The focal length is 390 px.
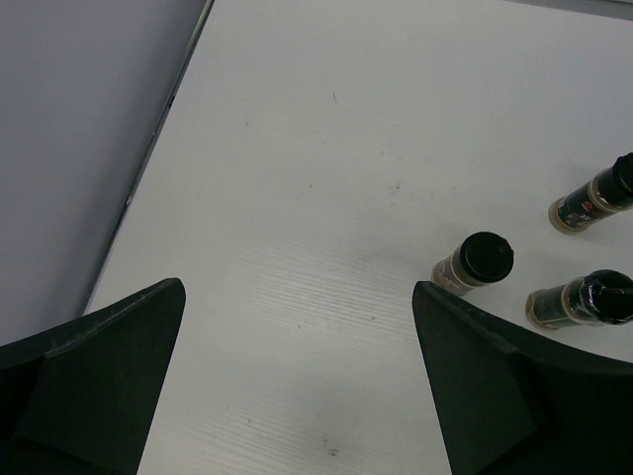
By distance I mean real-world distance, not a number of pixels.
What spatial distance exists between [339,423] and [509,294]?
21.1 cm

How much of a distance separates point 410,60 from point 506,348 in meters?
0.466

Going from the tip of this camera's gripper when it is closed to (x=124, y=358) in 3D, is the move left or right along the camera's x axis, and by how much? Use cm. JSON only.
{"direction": "left", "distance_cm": 4.4}

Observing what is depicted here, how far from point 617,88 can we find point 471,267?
0.337m

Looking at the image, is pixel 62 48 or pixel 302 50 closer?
pixel 62 48

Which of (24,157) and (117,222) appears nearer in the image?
(24,157)

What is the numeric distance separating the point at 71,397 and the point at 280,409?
320 mm

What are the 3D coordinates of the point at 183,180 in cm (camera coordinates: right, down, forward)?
(-14.9, -7.3, 44.5)

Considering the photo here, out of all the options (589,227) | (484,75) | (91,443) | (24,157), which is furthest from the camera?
(484,75)

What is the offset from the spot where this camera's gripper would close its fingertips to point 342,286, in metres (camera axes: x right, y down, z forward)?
(0.037, 0.027, 0.250)

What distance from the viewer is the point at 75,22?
0.365 metres

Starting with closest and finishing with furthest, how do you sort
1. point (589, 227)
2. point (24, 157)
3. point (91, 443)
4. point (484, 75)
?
point (91, 443) → point (24, 157) → point (589, 227) → point (484, 75)

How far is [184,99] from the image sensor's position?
0.475 metres

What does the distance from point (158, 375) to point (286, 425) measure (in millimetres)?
277

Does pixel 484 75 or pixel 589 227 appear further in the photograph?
pixel 484 75

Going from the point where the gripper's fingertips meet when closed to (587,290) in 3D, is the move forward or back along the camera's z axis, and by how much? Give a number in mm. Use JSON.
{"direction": "forward", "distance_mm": 135}

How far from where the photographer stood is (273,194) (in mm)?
433

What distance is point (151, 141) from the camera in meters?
0.491

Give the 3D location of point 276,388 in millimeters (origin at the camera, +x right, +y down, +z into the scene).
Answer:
(-35, 141, 377)

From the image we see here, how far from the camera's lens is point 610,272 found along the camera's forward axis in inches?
11.23

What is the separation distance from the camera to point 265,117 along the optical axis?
461 millimetres

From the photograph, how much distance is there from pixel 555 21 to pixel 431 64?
16.5 cm

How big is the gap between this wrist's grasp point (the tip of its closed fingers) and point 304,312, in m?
0.251

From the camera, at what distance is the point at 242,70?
0.482 meters

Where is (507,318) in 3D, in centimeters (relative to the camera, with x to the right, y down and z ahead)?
(19.4, 7.3, 38.0)

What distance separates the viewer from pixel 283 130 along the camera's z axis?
17.88 inches

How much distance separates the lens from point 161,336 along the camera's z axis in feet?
0.415
